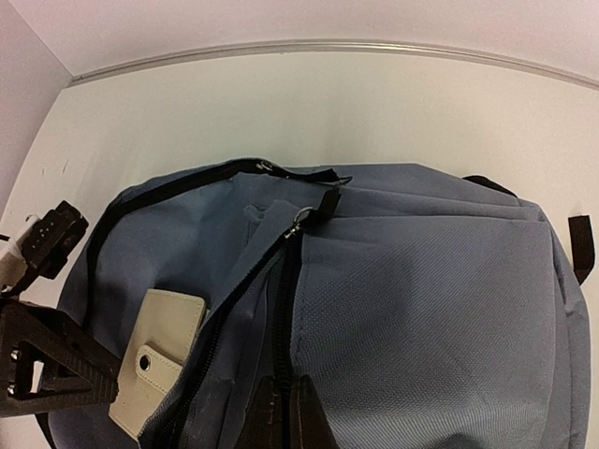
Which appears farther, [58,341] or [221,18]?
[221,18]

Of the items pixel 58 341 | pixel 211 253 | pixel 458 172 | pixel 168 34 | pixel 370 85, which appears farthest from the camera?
pixel 168 34

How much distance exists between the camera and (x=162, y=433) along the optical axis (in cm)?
10.4

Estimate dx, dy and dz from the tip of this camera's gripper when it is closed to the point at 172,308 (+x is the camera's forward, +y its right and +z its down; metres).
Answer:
(0.107, -0.083, 0.004)

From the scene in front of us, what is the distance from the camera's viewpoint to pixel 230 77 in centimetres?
40.7

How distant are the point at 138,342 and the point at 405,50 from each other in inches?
18.20

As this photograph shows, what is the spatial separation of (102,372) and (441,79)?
452 millimetres

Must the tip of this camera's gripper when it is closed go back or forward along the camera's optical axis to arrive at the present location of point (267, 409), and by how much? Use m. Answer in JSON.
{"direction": "back", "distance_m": 0.022}

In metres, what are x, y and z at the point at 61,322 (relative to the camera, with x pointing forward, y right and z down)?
(0.177, -0.160, 0.067)

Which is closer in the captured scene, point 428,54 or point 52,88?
point 428,54

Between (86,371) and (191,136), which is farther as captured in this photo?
(191,136)

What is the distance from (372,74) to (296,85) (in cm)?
9.7

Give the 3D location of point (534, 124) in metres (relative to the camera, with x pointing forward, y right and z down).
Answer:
(0.307, 0.298, -0.124)

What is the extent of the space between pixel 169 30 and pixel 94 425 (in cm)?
53.9

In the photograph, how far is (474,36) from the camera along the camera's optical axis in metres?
0.357

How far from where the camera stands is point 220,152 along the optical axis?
0.359m

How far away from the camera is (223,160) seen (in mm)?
353

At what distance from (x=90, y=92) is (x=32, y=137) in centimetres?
16.0

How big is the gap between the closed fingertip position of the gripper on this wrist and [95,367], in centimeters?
13.8

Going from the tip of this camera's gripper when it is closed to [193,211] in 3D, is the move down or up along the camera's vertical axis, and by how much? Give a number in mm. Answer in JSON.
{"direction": "up", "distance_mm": 62}

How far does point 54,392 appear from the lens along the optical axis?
0.450ft

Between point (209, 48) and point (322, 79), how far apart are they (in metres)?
0.223

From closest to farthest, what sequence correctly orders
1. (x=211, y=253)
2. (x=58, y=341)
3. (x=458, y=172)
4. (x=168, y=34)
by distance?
1. (x=58, y=341)
2. (x=211, y=253)
3. (x=458, y=172)
4. (x=168, y=34)

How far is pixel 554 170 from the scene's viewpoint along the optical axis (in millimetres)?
282

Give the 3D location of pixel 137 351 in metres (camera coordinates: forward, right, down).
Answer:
(0.195, -0.108, 0.088)

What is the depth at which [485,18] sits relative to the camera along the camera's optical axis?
32.4cm

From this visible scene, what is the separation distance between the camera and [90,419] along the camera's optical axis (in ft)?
0.603
